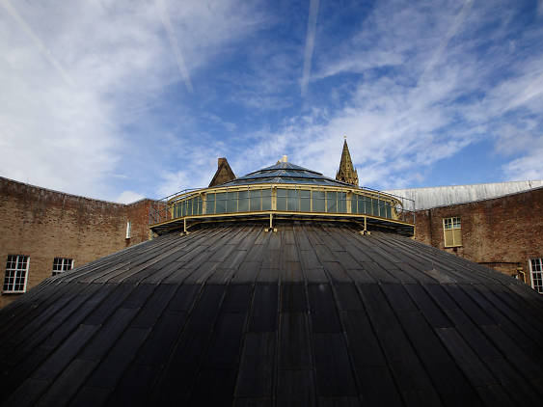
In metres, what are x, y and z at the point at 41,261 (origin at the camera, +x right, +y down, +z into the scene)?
(-20.03, 5.13, 30.34)

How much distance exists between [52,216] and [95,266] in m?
21.8

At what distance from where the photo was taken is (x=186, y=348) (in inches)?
299

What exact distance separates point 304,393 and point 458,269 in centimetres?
859

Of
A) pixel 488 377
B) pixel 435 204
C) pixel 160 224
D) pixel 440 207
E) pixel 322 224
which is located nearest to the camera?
pixel 488 377

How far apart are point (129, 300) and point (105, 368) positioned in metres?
2.26

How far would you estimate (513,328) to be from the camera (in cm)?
900

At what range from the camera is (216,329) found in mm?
8021

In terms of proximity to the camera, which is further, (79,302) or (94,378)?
(79,302)

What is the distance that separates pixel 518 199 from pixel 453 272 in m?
21.4

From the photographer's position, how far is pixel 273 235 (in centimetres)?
1341

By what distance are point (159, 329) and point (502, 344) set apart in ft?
27.9

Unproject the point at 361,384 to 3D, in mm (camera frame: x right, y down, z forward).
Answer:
(1811, 3637, 6699)

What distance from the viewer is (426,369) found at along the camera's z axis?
23.4 feet

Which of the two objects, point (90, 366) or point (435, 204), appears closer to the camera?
point (90, 366)

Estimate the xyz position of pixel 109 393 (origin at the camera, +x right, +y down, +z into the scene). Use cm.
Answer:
(-323, 379, 687)

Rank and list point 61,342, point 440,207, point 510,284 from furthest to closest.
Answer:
point 440,207 > point 510,284 > point 61,342

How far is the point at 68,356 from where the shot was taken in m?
8.03

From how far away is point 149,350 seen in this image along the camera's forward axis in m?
7.68

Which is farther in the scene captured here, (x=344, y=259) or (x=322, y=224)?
(x=322, y=224)

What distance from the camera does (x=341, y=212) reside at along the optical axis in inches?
606

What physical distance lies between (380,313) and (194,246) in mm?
7466

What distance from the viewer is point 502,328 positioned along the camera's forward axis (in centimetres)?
883
